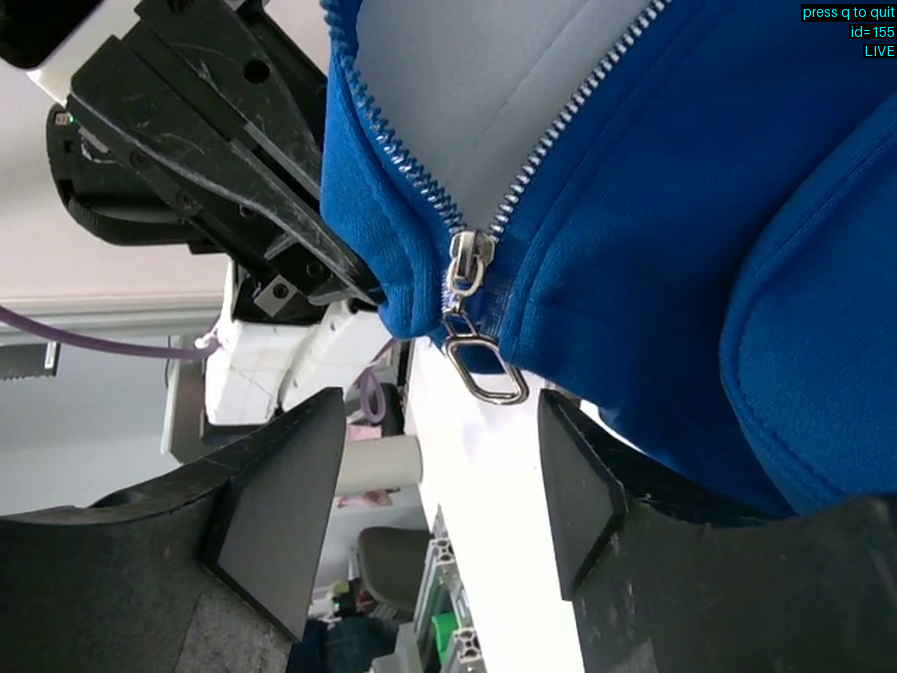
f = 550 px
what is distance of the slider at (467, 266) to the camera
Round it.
0.11 metres
